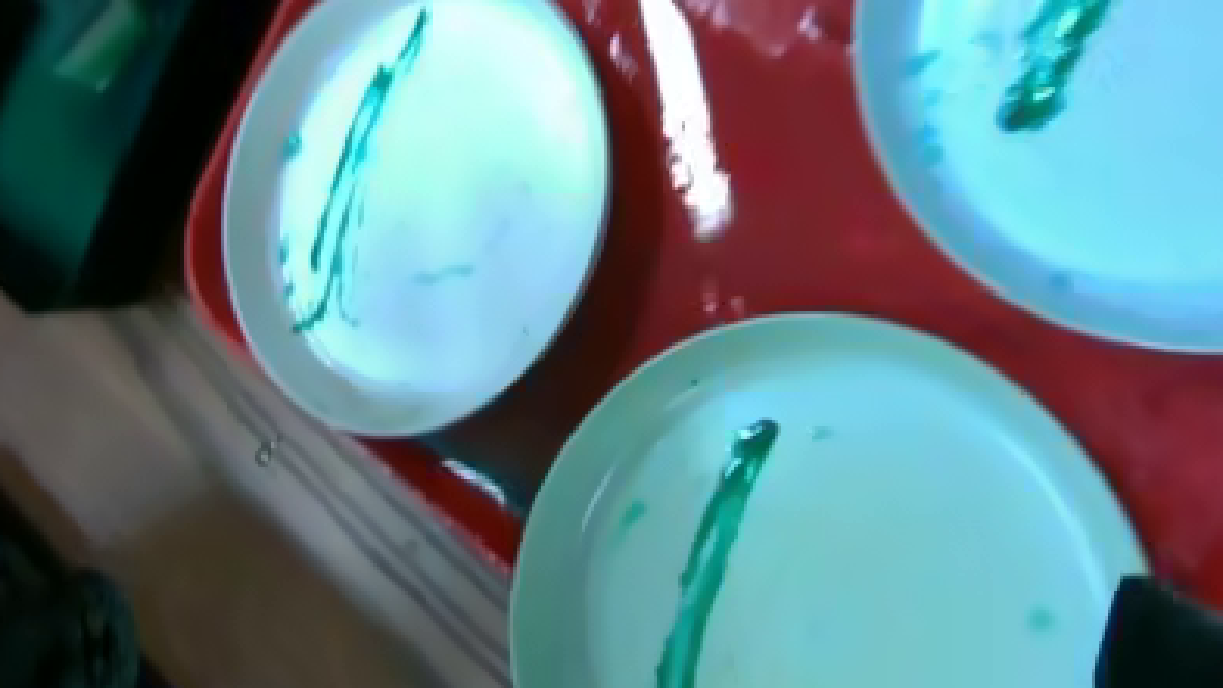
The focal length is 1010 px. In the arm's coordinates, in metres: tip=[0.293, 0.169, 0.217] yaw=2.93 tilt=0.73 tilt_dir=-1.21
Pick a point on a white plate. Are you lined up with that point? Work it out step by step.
White plate: at (932, 552)
Where the gripper would land if lowered straight down: (953, 492)
Error right in the image ≈ -0.007 m
Error up in the image ≈ -0.017 m
Image right, in the arm's axes = (cos(yaw), sin(yaw)) = (cos(2.93), sin(2.93)) = (-0.978, 0.210)
Image up, in the arm's axes = (-sin(yaw), cos(yaw)) = (-0.210, -0.978)
Move = error right · image right + error up · image up = -0.007 · (-0.978, 0.210) + (-0.017) · (-0.210, -0.978) = (0.010, 0.015) m
Goal = tip + move = (0.293, 0.169) + (0.010, 0.015) = (0.303, 0.184) m
Length of the move = √(0.010² + 0.015²) = 0.018 m
Lined up (within 0.02 m)? 0.018 < 0.02, so yes
